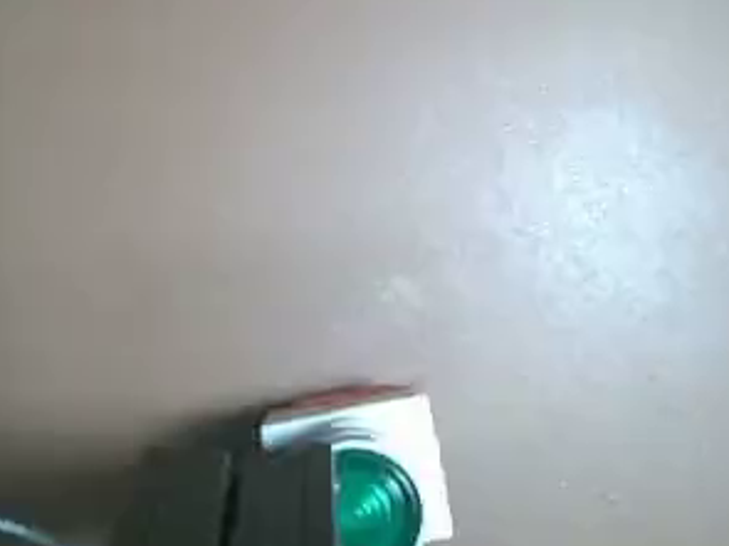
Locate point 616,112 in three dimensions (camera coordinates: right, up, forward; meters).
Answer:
(0.065, 0.042, 0.251)

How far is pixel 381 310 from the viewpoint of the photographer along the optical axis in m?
0.25

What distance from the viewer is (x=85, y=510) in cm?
25.1

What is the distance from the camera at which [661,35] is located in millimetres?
250

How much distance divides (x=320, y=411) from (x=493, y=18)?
11.1 centimetres

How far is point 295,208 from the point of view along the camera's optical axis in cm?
24.8

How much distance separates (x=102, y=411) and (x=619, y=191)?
14.6cm

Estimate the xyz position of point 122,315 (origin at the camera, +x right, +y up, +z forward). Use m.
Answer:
(-0.064, -0.011, 0.248)

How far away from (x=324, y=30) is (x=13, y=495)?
14.7 cm

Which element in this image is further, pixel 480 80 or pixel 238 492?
pixel 480 80

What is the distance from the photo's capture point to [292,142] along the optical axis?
0.811ft

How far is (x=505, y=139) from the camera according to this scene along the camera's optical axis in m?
0.25

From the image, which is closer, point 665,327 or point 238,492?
point 238,492

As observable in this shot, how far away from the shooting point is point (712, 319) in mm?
256

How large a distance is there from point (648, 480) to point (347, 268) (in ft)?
0.31

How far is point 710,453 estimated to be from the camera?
25.8 centimetres

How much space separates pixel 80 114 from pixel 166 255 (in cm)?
4.3

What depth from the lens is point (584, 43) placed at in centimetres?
24.9

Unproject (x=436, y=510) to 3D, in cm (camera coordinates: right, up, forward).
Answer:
(1.5, -4.9, 20.5)

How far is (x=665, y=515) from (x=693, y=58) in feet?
0.39
